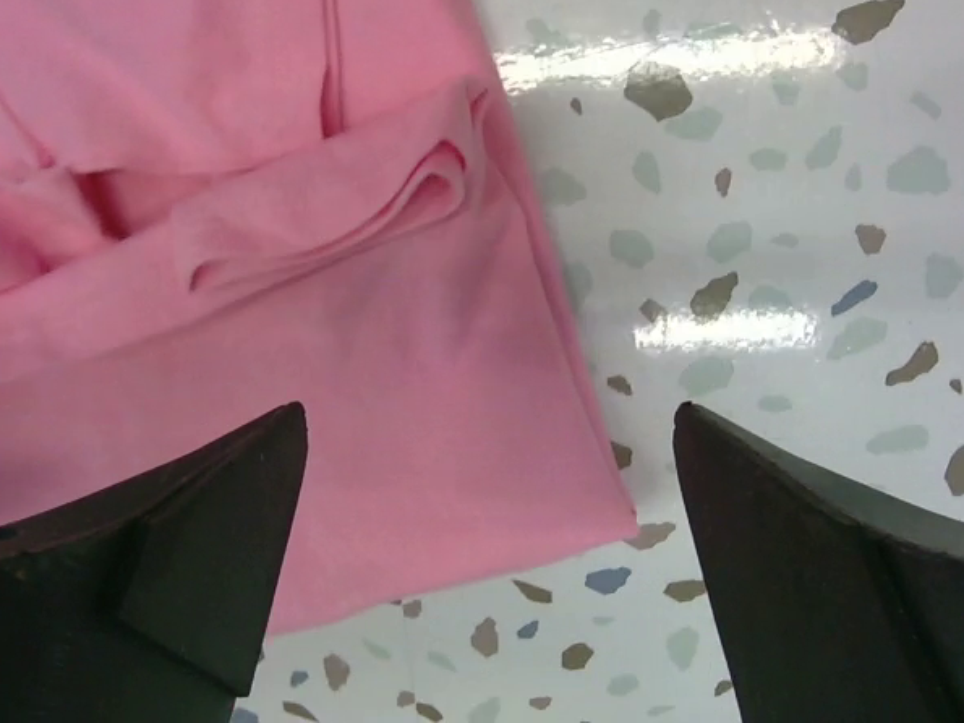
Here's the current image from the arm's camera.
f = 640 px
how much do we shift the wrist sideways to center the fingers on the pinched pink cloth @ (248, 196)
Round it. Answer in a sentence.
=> The horizontal offset in the image from the tool tip to the pinched pink cloth @ (248, 196) is 0.07 meters left.
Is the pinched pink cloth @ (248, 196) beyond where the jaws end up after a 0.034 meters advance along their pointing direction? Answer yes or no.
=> Yes
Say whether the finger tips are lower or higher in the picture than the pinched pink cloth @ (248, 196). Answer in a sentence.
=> In the picture, the finger tips appear lower than the pinched pink cloth @ (248, 196).
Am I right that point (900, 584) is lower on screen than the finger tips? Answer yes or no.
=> Yes.
